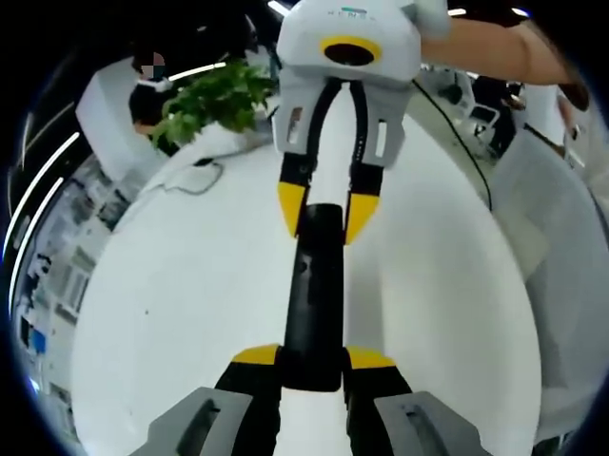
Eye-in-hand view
(1) how far away is point column 480, row 213 from the camera in this shot
I need it in mm.
Solution: Roughly 241 millimetres.
(2) how far is point column 209, row 193 from point column 377, row 185 in real life
I need it in mm.
Solution: Roughly 431 millimetres.
(3) For this photo, is point column 363, row 209 or point column 249, row 332 closer to the camera?
Solution: Point column 363, row 209.
(4) how far away is point column 209, row 193 from the camera in this shot
I need it in mm.
Solution: Roughly 436 millimetres.
(5) Estimate the camera's range to point column 373, row 114. I need it in mm.
Solution: Roughly 114 millimetres.
